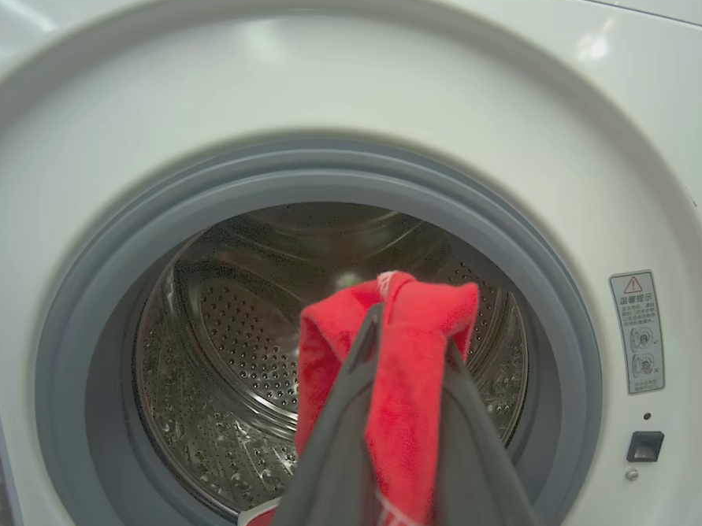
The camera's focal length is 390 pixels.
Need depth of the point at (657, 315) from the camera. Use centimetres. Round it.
About 21 centimetres.
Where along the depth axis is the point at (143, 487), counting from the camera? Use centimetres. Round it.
About 26 centimetres.
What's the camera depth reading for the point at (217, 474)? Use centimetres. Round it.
About 32 centimetres.
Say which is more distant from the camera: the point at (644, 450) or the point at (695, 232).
The point at (644, 450).
